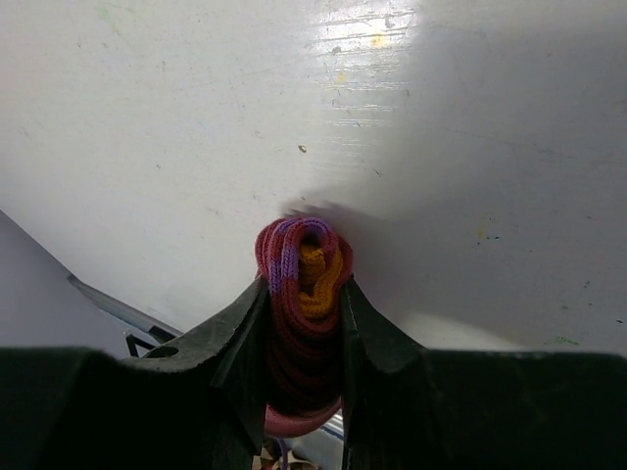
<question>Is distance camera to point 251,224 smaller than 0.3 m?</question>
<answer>yes</answer>
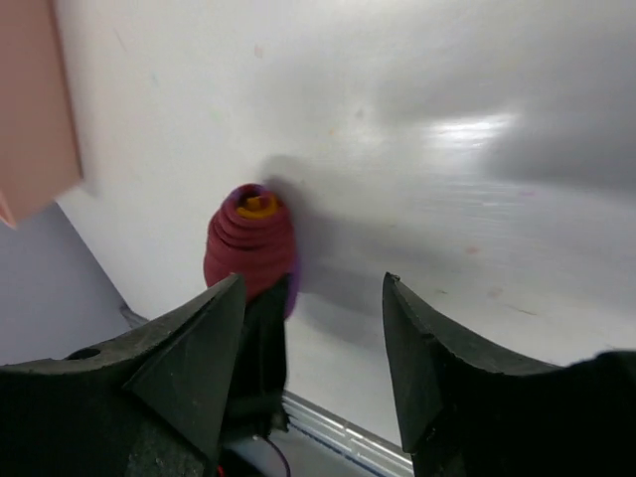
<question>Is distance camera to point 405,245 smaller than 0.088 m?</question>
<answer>no</answer>
